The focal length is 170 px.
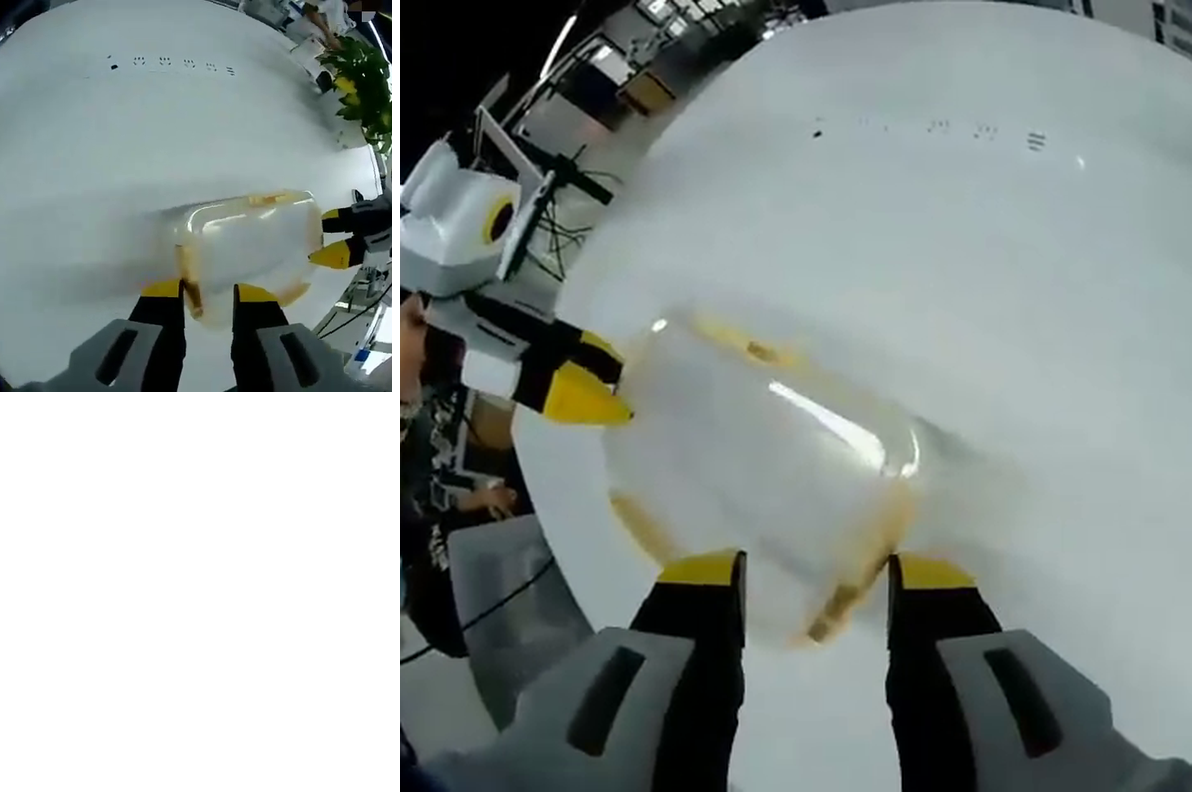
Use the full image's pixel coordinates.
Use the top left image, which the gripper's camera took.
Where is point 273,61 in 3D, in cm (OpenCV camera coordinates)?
(21.3, -39.9, 35.3)

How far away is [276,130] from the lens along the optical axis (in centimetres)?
27.9

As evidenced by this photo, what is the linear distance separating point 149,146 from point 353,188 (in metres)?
0.653

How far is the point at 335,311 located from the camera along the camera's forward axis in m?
1.359

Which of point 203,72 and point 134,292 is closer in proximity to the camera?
point 134,292

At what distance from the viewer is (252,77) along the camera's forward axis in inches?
11.40

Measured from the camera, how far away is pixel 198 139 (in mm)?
215

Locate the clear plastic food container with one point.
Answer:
(246, 245)

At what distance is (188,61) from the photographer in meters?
0.237

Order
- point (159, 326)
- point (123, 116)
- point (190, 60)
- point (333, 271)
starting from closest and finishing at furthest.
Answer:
point (159, 326), point (123, 116), point (190, 60), point (333, 271)

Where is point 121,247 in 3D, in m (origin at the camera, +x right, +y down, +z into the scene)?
(-0.077, 0.052, 0.162)

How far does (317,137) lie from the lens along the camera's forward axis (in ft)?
1.140

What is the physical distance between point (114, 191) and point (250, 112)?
9.56 inches

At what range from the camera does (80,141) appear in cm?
16.1

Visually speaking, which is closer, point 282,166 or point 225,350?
point 225,350

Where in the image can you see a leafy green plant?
[367,86]

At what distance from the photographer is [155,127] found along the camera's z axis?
0.646 feet

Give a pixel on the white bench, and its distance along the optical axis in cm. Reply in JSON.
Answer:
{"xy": [74, 163], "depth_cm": 15.6}

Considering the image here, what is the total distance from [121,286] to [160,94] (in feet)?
0.790

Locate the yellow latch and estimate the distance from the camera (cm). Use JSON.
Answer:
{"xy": [190, 287], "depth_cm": 11.3}

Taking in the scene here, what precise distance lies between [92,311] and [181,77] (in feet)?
1.095
